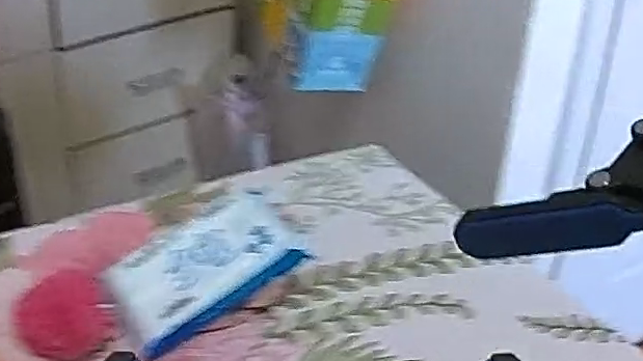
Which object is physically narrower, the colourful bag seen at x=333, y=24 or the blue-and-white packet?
blue-and-white packet
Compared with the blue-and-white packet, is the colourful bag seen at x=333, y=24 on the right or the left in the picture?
right
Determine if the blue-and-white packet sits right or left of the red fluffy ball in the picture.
right
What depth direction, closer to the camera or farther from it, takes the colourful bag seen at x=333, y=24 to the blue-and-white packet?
closer
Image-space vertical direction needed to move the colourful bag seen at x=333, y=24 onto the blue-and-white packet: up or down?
down
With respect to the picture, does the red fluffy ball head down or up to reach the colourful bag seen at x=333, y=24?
up
